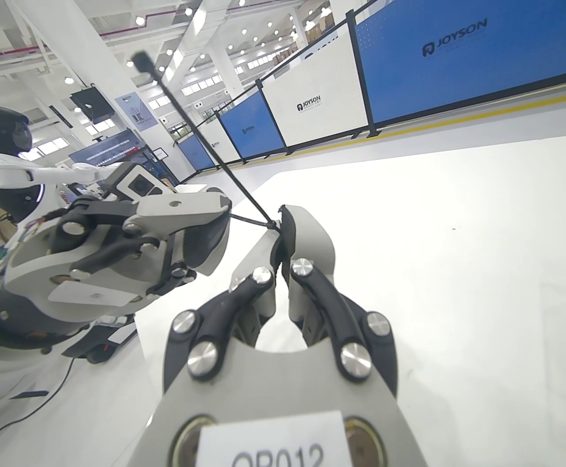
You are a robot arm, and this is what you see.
> What's the camera's distance to pixel (395, 58)? [centimeters] A rough figure will do.
~175 centimeters.
> the depth at pixel (364, 97)? [centimeters] A rough figure will do.
~209 centimeters.
> Depth to pixel (346, 115), please. [centimeters] A rough figure will do.
~232 centimeters.
> Which one is closer up, pixel (128, 12) or pixel (78, 361)?
Pixel (78, 361).
> Pixel (461, 112) or pixel (437, 160), which one's closer?
Pixel (437, 160).
